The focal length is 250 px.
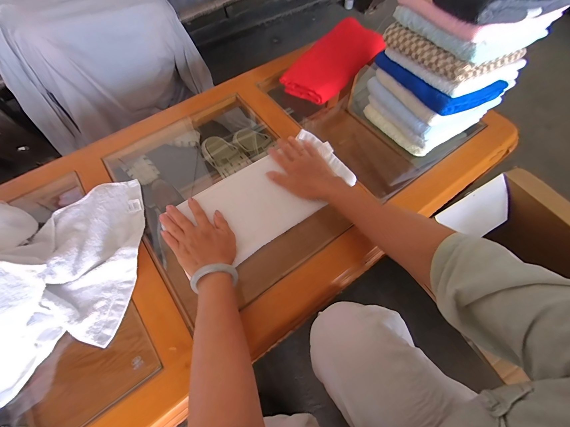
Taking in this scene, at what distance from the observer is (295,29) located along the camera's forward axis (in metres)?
1.384

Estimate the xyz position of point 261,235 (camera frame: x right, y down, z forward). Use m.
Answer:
(-0.041, 0.041, 0.451)

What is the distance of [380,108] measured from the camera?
1.782ft

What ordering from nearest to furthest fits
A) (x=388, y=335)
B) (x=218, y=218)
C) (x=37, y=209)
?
1. (x=388, y=335)
2. (x=218, y=218)
3. (x=37, y=209)

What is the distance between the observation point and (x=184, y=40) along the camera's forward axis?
84.0 centimetres

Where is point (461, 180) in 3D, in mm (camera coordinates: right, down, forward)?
(381, -71, 540)

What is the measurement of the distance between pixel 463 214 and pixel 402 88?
1.611 feet

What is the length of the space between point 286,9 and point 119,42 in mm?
820

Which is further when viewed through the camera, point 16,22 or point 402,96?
point 16,22

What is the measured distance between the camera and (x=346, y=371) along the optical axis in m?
0.322

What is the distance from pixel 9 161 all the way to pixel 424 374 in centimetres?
133.8

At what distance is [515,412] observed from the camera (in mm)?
216

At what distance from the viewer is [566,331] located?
206 millimetres

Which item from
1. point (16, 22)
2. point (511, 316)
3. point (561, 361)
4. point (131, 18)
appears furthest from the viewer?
point (131, 18)

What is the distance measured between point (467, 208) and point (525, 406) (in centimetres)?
66.0

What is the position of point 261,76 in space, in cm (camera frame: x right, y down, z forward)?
(-12.2, -73.3, 133.1)

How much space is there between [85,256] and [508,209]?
994mm

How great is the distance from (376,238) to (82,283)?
489 mm

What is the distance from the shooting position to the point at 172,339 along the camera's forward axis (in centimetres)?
38.3

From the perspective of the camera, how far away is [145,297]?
0.415m

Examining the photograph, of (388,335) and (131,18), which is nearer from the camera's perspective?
(388,335)

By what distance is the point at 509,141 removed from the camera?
1.841 ft

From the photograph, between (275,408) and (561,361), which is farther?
(275,408)
